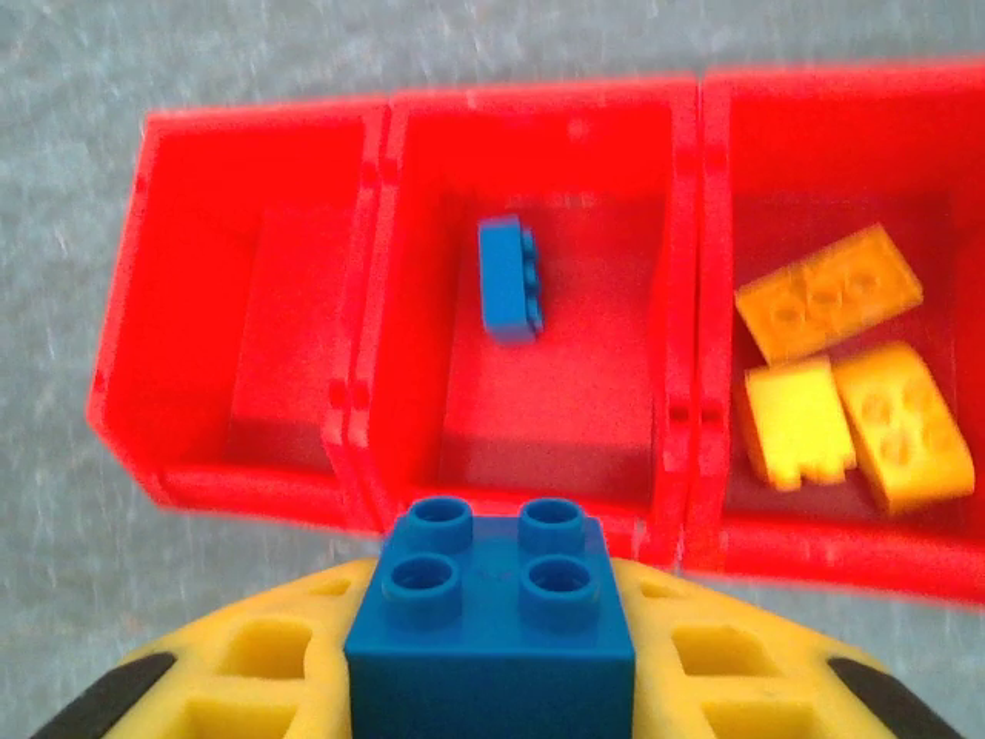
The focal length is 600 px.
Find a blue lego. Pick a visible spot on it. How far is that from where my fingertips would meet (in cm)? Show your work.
Where the fingertips would meet: at (501, 590), depth: about 9.3 cm
Blue lego: at (508, 253), depth: about 26.6 cm
Forward = object depth - fingertip depth = 26.6 - 9.3 = 17.3 cm
Right of the fingertips: about 0.4 cm
Down from the fingertips: about -8.4 cm
Straight-line distance = sqrt(forward^2 + right^2 + down^2) = sqrt(17.3^2 + 0.4^2 + (-8.4)^2) = 19.2 cm
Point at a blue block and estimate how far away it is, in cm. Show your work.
Position in the image: (490, 631)
Edge pixels: (356, 618), (624, 618)
Span in pixels = 624 - 356 = 268 px
True span: about 3.1 cm
Distance from the camera = focal length * true span / span in pixels = 600 * 3.1 / 268 = 6.9 cm
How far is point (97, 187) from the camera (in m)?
0.38
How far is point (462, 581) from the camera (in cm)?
7.6
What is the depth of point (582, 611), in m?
0.07
